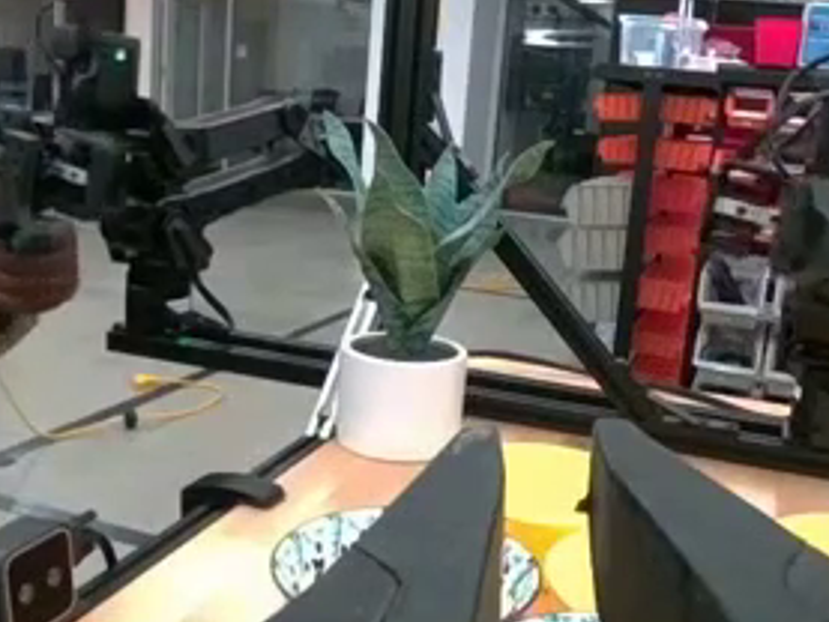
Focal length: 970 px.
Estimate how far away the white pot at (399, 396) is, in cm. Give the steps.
Real span ≈ 9.1 cm
Edges: (340, 395), (463, 401)
Apparent span = √((463 - 340)² + (401 - 395)²) = 123 px
Depth = focal length × real span / apparent span = 970 × 9.1 / 123 = 71.8 cm
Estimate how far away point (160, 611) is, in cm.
48.2
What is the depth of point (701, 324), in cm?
268.4
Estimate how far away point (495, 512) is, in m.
0.082
